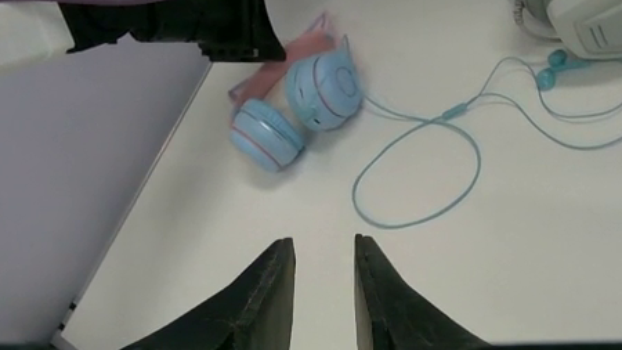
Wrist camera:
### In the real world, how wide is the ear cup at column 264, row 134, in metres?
0.055

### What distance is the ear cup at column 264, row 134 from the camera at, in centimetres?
56.9

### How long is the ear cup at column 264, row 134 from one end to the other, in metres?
0.079

